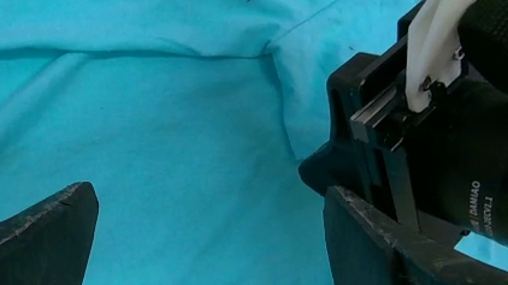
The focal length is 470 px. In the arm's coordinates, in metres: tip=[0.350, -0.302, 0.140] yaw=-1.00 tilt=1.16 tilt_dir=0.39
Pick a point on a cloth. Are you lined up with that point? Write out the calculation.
Cloth: at (60, 27)
Going straight down, the gripper lands at: (128, 221)
Error right in the image ≈ -0.045 m
Error up in the image ≈ 0.102 m
Image right, in the arm's axes = (cos(yaw), sin(yaw)) = (cos(-1.00), sin(-1.00)) = (0.540, -0.841)
Image up, in the arm's axes = (-sin(yaw), cos(yaw)) = (0.841, 0.540)
Move = error right × image right + error up × image up = -0.045 × (0.540, -0.841) + 0.102 × (0.841, 0.540) = (0.061, 0.093) m
New position = tip + move = (0.350, -0.302) + (0.061, 0.093) = (0.411, -0.209) m
Distance to move = √(0.061² + 0.093²) = 0.111 m
Lined up (within 0.02 m)? 0.111 ≥ 0.02, so no
